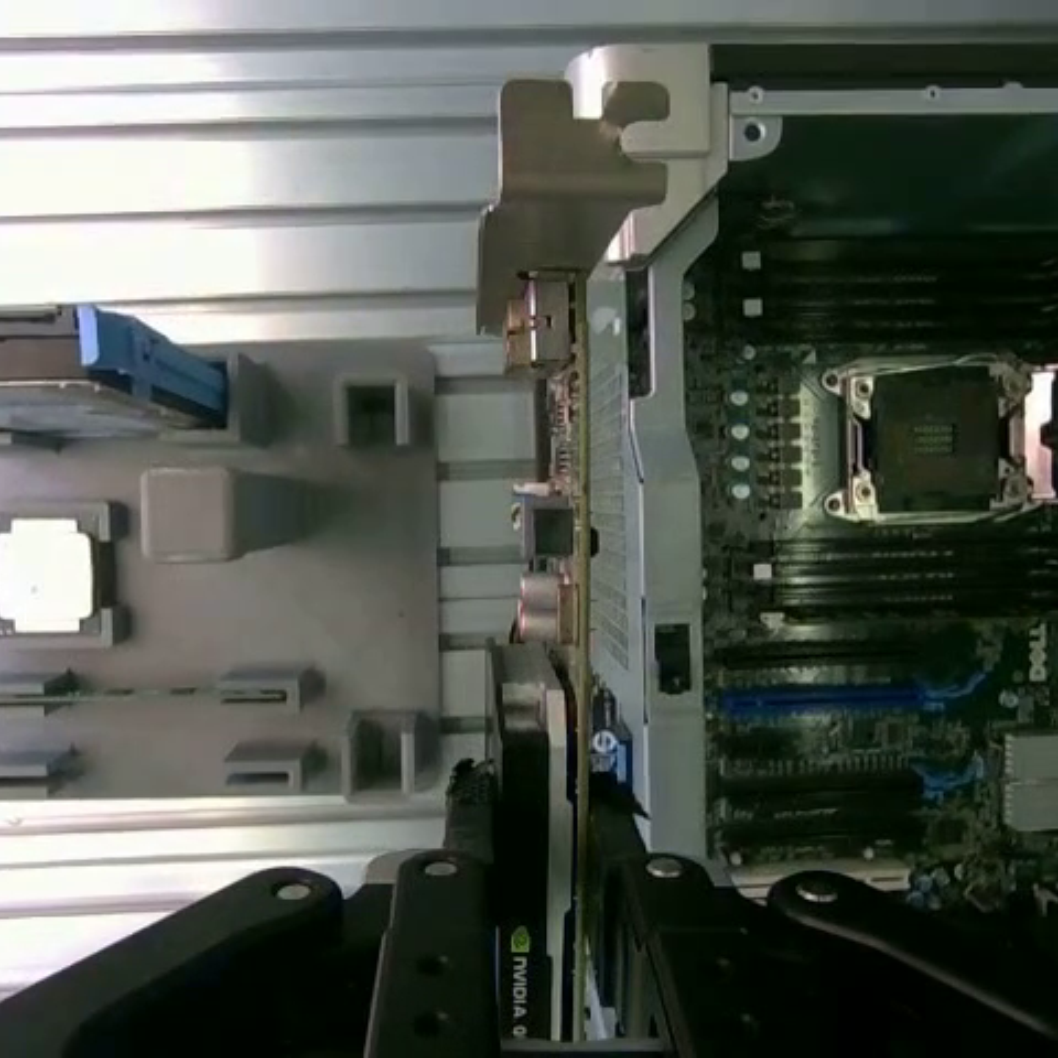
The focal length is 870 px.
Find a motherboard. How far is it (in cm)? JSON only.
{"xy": [946, 430], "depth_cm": 39.2}
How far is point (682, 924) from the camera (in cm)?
9.4
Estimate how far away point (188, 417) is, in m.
0.335
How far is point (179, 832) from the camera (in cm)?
40.9
